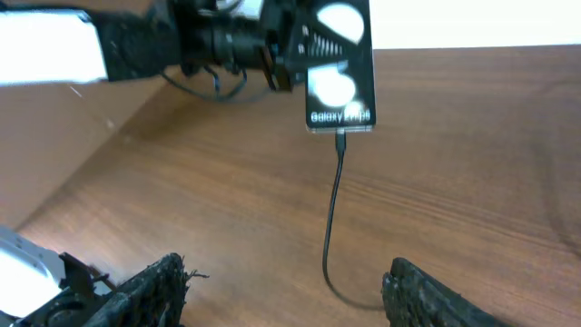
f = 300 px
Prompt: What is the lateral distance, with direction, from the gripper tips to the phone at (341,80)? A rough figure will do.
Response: Right by 5 cm.

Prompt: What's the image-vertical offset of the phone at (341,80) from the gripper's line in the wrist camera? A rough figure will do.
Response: Up by 2 cm.

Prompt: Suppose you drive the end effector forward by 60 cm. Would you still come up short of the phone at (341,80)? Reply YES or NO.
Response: NO.

